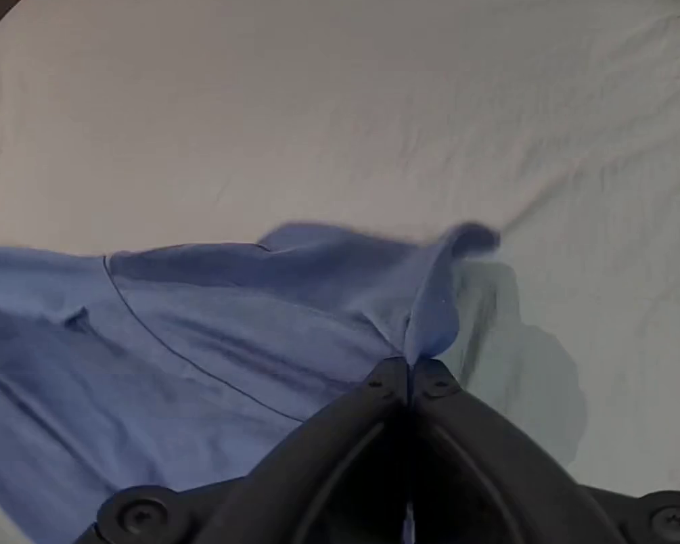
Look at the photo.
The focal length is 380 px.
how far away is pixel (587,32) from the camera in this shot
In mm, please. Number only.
329

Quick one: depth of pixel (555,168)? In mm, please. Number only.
280

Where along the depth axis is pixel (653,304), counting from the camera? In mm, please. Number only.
228

